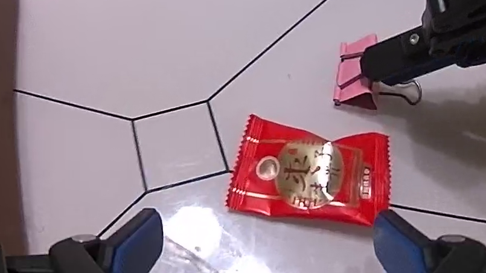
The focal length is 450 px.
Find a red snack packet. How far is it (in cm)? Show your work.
Position in the image: (288, 171)
Endpoints: (237, 161), (389, 184)
Span in the image = sqrt((389 - 237)^2 + (184 - 161)^2) = 154 px
True span: about 7.7 cm
Distance = focal length * true span / span in the image = 450 * 7.7 / 154 = 22.5 cm
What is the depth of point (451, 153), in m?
0.243
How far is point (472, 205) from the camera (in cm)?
22.7
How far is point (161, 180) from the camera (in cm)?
22.8
